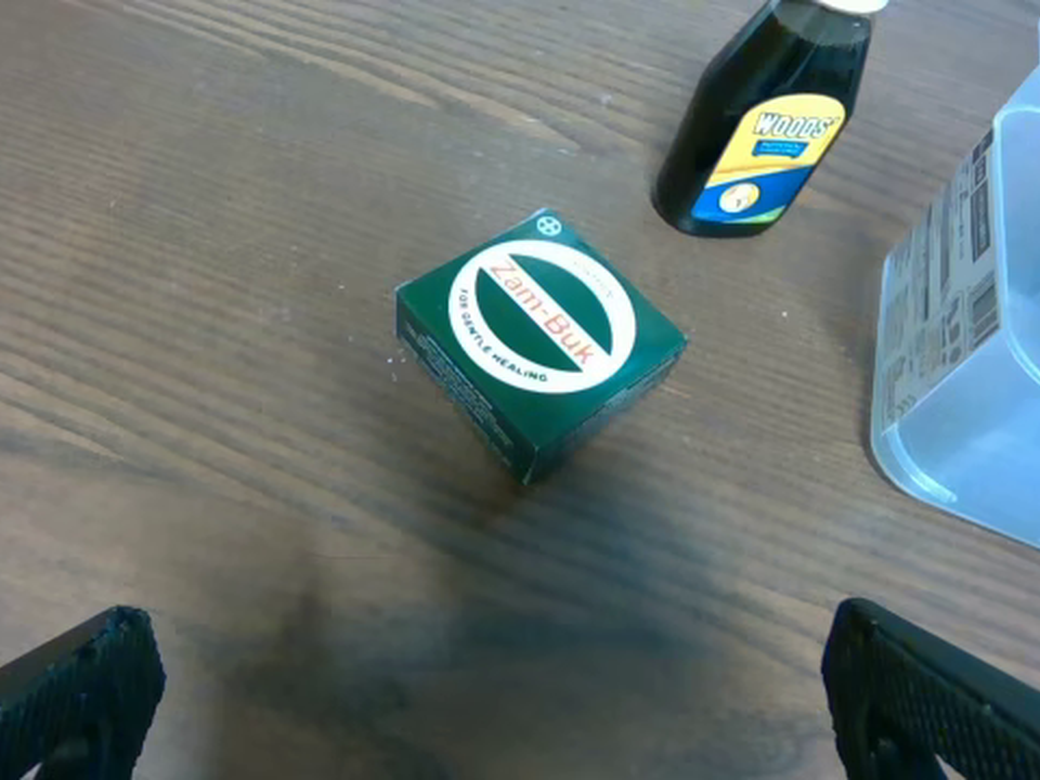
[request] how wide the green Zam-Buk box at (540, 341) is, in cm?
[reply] Close to 6 cm.
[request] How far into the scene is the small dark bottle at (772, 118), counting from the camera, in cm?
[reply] I'd say 22 cm.
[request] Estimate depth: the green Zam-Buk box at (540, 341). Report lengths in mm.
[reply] 204 mm, roughly.
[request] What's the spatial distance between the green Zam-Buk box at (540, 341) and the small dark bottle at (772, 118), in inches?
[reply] I'd say 4 in.
